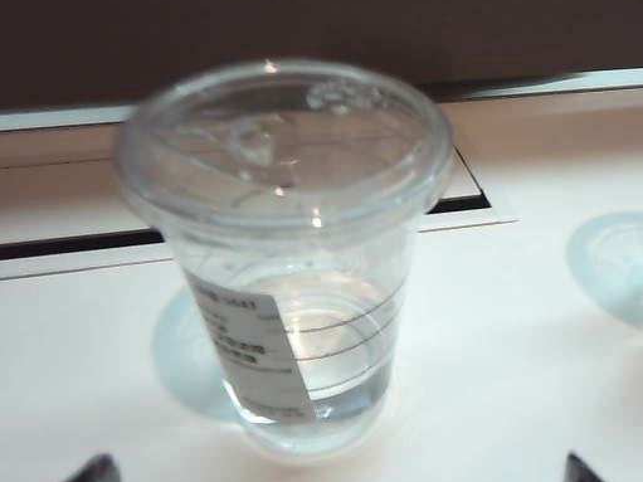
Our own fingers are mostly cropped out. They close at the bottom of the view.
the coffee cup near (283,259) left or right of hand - left
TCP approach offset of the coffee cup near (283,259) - 6.0 cm
